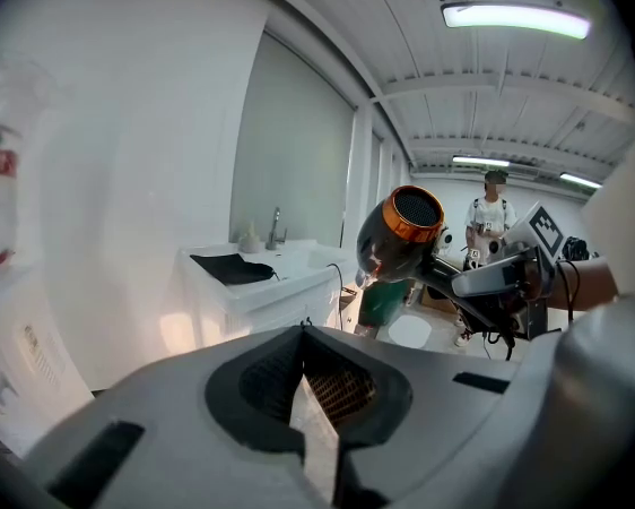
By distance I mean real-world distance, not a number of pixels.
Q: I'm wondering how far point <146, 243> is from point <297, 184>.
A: 1.1 m
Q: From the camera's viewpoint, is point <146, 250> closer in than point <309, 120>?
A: Yes
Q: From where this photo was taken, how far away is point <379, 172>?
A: 2.9 m
